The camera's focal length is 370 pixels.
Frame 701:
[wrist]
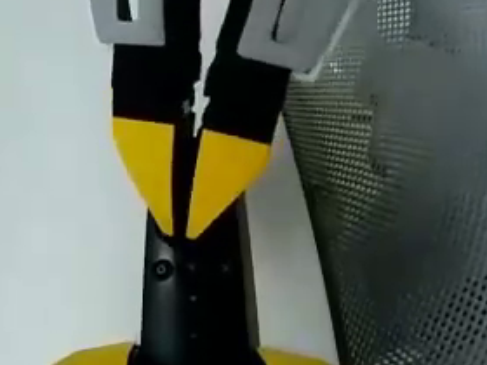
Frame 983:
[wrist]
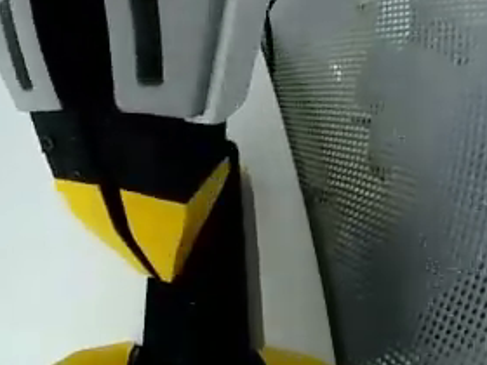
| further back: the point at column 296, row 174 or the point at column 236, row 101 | the point at column 296, row 174 |
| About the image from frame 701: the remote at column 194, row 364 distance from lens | 10.3 cm |
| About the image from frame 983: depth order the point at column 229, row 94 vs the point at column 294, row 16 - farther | the point at column 294, row 16 |
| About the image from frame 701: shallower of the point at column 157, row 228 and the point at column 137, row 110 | the point at column 137, row 110 |
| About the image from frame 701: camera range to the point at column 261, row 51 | 9.6 cm |
